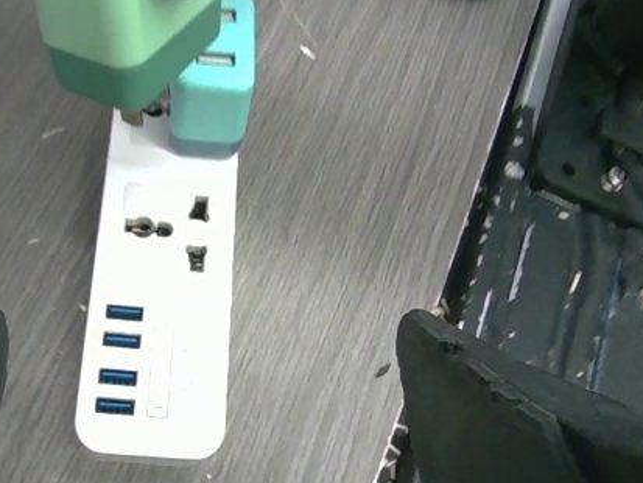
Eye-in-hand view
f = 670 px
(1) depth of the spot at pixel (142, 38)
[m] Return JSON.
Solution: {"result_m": 0.134}
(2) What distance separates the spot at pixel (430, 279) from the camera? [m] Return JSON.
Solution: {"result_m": 0.294}
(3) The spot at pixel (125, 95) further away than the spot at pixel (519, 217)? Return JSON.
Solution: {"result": false}
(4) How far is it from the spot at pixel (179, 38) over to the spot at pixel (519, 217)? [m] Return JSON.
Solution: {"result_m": 0.211}
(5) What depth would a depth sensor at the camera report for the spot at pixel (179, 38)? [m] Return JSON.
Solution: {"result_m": 0.147}
